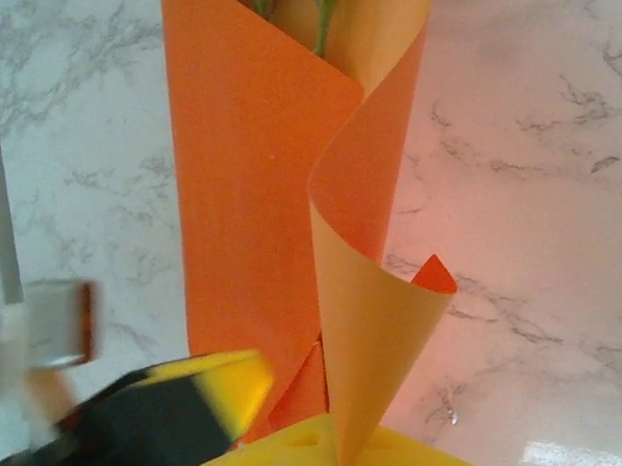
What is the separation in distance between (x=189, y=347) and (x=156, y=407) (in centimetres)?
23.3

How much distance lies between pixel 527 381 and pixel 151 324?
0.37m

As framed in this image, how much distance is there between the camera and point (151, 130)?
482 millimetres

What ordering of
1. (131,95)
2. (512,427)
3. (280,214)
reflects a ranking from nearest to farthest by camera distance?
(512,427), (280,214), (131,95)

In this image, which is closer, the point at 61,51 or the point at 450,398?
the point at 450,398

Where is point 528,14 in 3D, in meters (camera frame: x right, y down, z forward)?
(0.127, -0.127, 0.280)

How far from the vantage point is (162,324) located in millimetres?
497

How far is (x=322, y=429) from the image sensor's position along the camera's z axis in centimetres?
8.2

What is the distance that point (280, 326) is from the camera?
0.37 metres

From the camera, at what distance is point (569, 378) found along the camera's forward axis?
280 millimetres

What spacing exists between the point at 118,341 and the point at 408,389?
1.145 feet

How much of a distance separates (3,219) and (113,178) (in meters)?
0.30

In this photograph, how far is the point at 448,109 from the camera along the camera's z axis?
1.024ft

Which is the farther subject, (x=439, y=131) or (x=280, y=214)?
(x=280, y=214)

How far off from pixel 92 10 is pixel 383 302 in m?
0.56

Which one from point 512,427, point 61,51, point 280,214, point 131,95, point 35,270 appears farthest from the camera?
point 35,270

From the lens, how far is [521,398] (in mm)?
297

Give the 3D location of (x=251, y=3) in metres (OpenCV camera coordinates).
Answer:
(-0.044, -0.172, 0.374)

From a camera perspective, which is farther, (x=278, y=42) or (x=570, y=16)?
(x=278, y=42)

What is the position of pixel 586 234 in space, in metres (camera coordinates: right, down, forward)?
(0.159, 0.001, 0.270)

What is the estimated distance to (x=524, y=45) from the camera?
28.3cm

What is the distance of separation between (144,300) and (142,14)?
28.0 cm

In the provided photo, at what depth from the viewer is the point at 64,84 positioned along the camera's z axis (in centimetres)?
56.1
